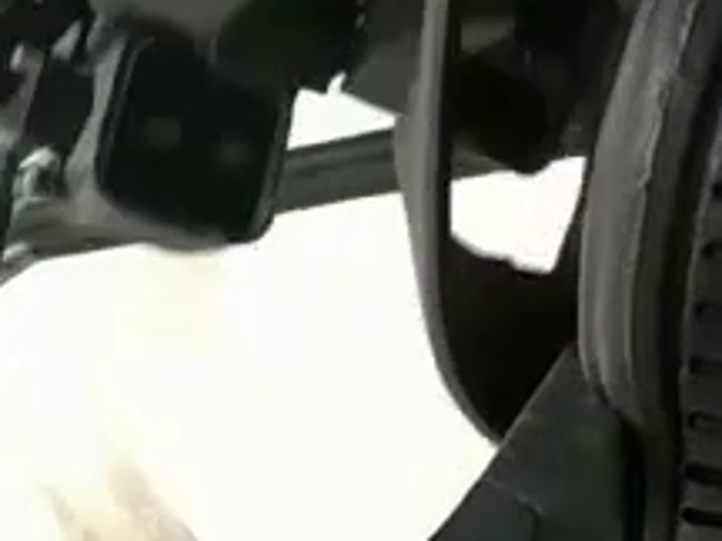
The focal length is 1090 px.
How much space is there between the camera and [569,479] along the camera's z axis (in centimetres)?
7.5

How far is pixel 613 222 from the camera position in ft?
0.275

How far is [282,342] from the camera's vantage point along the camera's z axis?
3.623m

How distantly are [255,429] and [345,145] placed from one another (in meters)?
2.989

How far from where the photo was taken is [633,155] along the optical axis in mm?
82

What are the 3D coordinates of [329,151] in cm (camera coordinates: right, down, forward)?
(-1.8, -8.0, 74.2)

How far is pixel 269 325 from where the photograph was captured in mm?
3641

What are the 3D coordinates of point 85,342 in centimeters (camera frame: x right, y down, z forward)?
(-77.0, 20.2, 337.1)

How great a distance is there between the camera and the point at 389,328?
11.583ft

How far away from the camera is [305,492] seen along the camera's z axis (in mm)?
3646

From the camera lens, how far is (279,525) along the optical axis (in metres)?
3.696

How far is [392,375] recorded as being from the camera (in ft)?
11.568

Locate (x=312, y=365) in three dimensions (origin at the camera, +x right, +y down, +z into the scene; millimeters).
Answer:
(-135, 301, 3595)

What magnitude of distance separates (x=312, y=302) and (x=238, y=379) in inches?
13.36
